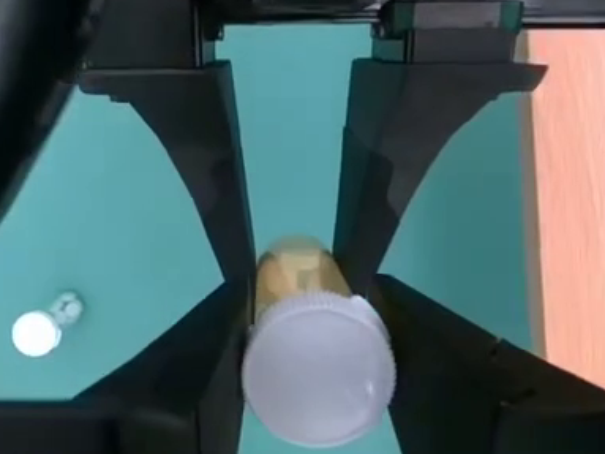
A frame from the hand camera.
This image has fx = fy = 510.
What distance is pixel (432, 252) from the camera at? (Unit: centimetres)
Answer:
37.5 cm.
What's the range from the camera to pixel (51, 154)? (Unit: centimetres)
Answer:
33.7 cm.
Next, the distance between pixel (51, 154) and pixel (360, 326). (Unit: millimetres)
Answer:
318 mm.
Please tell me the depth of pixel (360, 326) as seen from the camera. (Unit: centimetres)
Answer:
8.4 cm.
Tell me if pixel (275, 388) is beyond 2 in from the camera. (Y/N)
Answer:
Y.
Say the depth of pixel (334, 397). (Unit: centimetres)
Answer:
8.6 cm.
